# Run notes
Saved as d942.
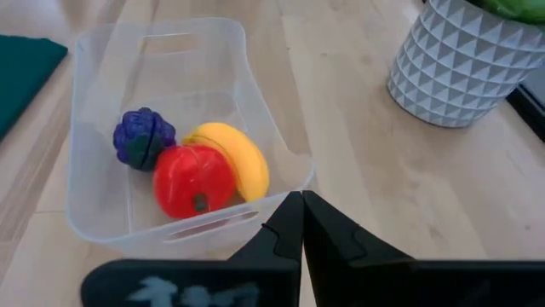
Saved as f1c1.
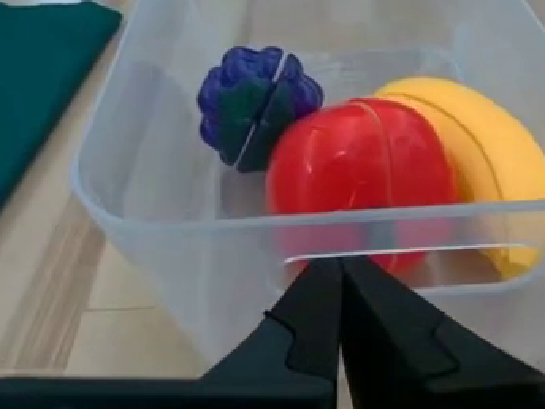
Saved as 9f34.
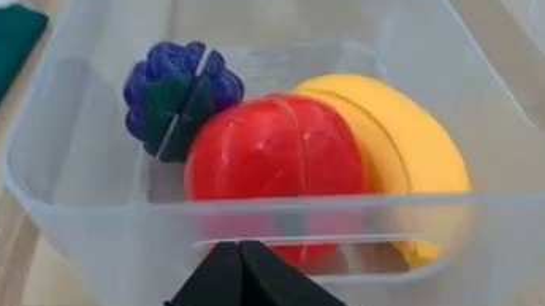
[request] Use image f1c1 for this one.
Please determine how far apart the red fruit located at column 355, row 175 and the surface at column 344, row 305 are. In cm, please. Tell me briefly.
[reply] Around 7.3 centimeters, point to point.
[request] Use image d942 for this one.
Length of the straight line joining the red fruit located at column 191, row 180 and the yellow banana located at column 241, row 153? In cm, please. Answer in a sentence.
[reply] I'd say 4.8 centimeters.
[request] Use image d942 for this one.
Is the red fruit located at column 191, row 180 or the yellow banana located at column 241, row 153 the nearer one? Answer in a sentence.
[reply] The red fruit is nearer the lens.
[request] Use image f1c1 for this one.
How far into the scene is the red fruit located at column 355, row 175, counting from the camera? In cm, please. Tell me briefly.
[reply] About 15.4 centimeters.
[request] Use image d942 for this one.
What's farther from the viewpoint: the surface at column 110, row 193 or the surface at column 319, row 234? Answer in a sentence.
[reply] The surface at column 110, row 193 is deeper.
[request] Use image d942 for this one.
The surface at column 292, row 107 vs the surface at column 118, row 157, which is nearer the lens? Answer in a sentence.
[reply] I'd say the surface at column 118, row 157.
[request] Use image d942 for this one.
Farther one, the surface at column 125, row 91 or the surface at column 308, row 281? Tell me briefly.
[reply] The surface at column 125, row 91.
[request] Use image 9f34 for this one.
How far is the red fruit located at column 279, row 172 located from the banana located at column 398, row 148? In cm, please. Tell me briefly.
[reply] Estimated: 4.3 centimeters.
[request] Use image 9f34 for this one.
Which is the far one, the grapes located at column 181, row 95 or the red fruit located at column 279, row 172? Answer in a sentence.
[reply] The more distant is the grapes.
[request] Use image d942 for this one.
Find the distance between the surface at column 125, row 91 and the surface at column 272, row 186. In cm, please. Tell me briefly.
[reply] Close to 19.4 centimeters.
